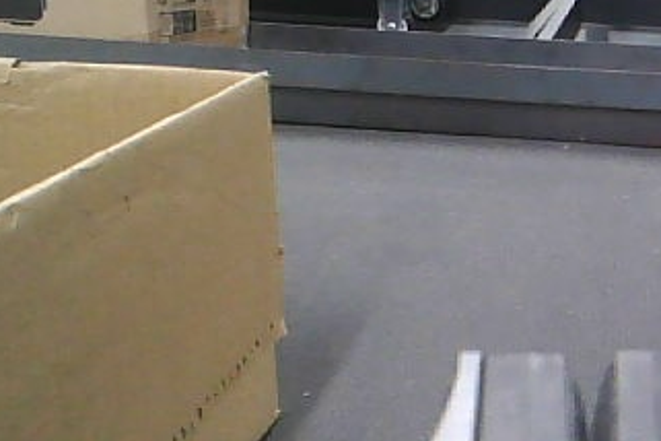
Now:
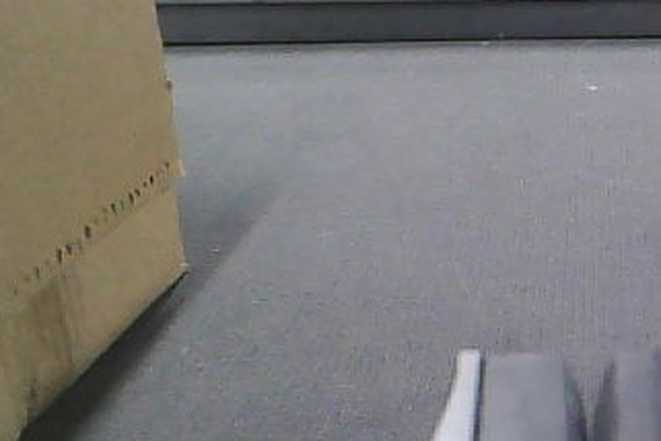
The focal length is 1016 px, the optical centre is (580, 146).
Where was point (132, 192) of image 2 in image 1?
[240, 362]
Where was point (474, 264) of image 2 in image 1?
hidden
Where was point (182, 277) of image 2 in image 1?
[275, 424]
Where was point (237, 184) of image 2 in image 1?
[327, 310]
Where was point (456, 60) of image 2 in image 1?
[537, 167]
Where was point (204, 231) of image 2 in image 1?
[296, 368]
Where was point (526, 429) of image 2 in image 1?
moved
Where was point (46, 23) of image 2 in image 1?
[183, 230]
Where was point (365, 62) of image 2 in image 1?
[450, 161]
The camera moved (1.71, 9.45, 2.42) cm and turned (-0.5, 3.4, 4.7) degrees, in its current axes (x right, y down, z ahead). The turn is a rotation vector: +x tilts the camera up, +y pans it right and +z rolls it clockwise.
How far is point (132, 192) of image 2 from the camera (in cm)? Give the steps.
Same point in image 1: (240, 362)
Lens distortion: small
Corrected for the turn = (240, 362) rotated by (0.5, -3.4, -4.7) degrees = (191, 387)
Disparity in y = 387 - 192 = 195 px
Pixels from centre = 387 - 146 = 241 px
Depth = (focal length · move down - pixels from centre · move ahead) / disparity = (1016 · 9.45 - 241 · 2.42) / 195 = (9601.2 - 583.22) / 195 = 9017.98 / 195 = 46.2 cm
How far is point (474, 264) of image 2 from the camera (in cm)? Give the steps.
Same point in image 1: hidden, so can't triangulate
Depth by eye ≈ 52.8 cm
